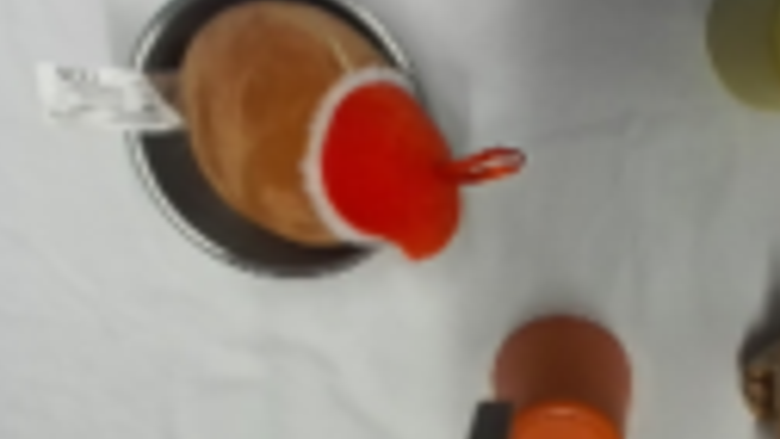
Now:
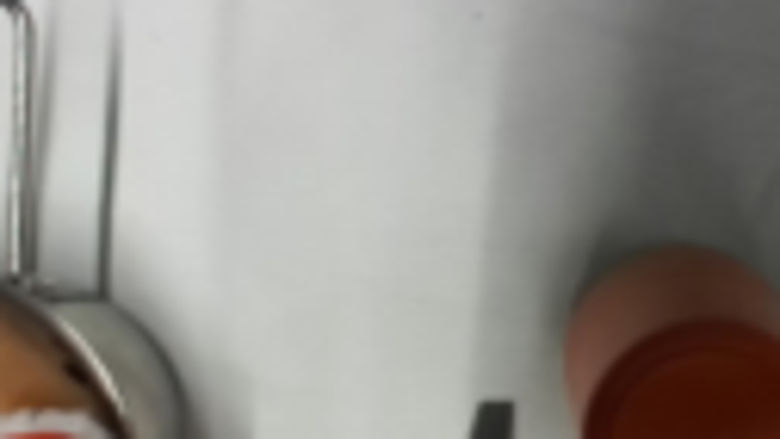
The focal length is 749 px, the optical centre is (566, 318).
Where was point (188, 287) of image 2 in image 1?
[416, 3]
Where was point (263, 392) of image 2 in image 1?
[478, 85]
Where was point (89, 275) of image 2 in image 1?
out of view
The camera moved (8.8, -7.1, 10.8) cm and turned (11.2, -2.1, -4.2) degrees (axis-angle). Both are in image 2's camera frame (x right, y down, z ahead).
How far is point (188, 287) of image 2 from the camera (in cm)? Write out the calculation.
In image 1: (416, 3)
Lens distortion: small
Without the rotation = (416, 3) rotated by (-11.2, 2.1, 4.2) degrees = (469, 157)
Disparity in x = 469 - 188 = 281 px
Pixels from centre = 469 - 566 = -97 px
Depth = (focal length × move right - pixels from centre × move ahead) / disparity = (749 × 8.8 - (-97) × 10.8) / 281 = (6591.2 - (-1047.6)) / 281 = 7638.8 / 281 = 27.2 cm
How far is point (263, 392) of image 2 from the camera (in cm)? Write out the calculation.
In image 1: (478, 85)
Lens distortion: small
Without the rotation = (478, 85) rotated by (-11.2, 2.1, 4.2) degrees = (520, 234)
Disparity in x = 520 - 263 = 257 px
Pixels from centre = 520 - 566 = -46 px
Depth = (focal length × move right - pixels from centre × move ahead) / disparity = (749 × 8.8 - (-46) × 10.8) / 257 = (6591.2 - (-496.8)) / 257 = 7088 / 257 = 27.6 cm
